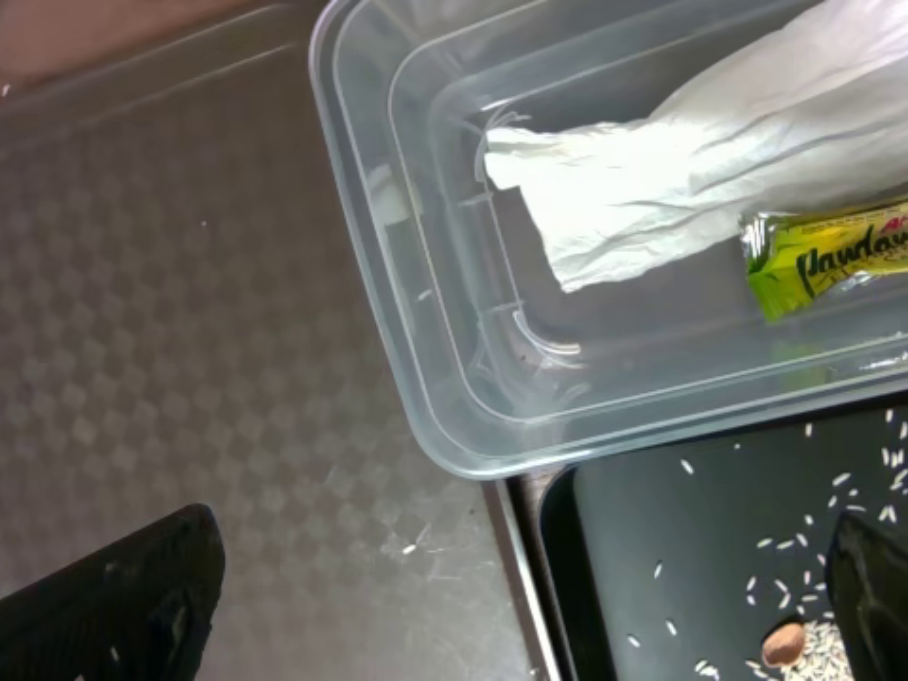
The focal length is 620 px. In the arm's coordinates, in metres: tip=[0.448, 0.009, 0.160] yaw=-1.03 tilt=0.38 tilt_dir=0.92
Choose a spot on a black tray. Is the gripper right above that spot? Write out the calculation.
Black tray: pixel (632, 513)
Going straight down, the gripper lands at: (554, 454)
Offset right in the picture: about 0.025 m
Offset up in the picture: about -0.051 m
Picture right, in the arm's axes = (cos(yaw), sin(yaw)) = (cos(-1.03), sin(-1.03)) = (0.515, -0.857)
Picture up, in the arm's axes = (-sin(yaw), cos(yaw)) = (0.857, 0.515)
Move = offset right * picture right + offset up * picture up = 0.025 * (0.515, -0.857) + (-0.051) * (0.857, 0.515) = (-0.031, -0.048) m
New position = tip + move = (0.448, 0.009) + (-0.031, -0.048) = (0.417, -0.039) m
Distance to move = sqrt((-0.031)^2 + (-0.048)^2) = 0.057 m
Lined up (within 0.02 m)? 0.057 >= 0.02, so no
